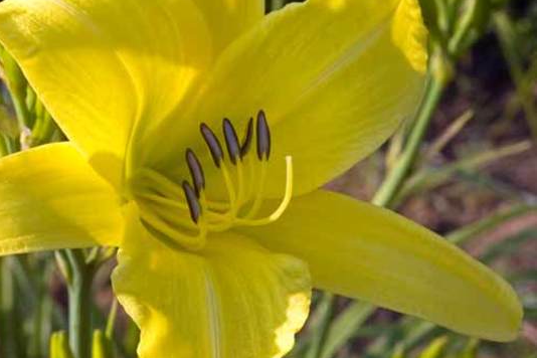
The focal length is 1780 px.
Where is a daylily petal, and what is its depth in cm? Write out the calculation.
Position in the image: (394, 264)
Edges: (282, 218), (519, 319)
Span in pixels = sqrt((519 - 282)**2 + (319 - 218)**2) = 258 px
True span ~ 5.5 cm
Depth = focal length * true span / span in pixels = 1780 * 5.5 / 258 = 37.9 cm
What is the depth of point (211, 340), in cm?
35.7
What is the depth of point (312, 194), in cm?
38.8
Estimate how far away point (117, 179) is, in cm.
37.1
